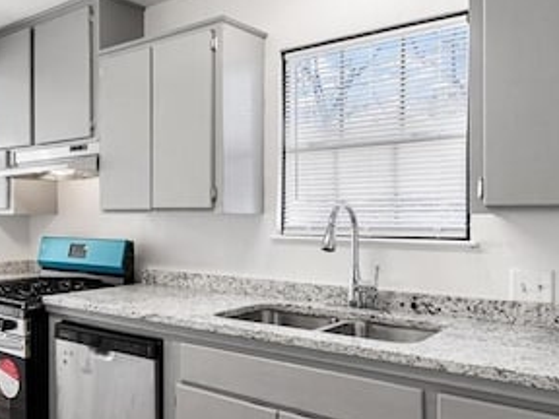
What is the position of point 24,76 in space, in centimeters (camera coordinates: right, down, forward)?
(-154, -80, 348)

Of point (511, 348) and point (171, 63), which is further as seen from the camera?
point (171, 63)

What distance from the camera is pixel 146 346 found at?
233cm

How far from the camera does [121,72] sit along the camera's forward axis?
118 inches

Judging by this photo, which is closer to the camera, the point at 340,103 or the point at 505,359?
the point at 505,359

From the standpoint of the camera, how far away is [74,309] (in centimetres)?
257

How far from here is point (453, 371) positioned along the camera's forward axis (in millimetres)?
1675

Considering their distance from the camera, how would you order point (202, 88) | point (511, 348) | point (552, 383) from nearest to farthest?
point (552, 383), point (511, 348), point (202, 88)

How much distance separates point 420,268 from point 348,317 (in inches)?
13.7

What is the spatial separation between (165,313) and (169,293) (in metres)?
0.63

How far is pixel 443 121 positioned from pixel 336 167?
1.63 ft

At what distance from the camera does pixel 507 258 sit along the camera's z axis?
2.34 m

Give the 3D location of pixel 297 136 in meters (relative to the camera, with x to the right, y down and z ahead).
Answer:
(0.07, -0.34, 2.88)

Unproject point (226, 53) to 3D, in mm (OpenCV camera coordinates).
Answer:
(-248, -689, 2691)

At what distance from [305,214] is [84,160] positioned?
4.06 ft

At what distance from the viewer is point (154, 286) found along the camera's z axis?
10.6 feet

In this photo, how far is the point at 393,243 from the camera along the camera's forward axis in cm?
257

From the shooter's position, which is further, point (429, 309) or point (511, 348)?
point (429, 309)

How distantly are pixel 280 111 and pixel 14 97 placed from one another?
5.75ft

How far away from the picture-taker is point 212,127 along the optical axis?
2.68m

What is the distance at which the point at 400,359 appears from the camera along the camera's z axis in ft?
5.73

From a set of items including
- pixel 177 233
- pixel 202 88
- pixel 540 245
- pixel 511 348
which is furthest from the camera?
pixel 177 233

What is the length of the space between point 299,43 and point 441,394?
5.70 ft
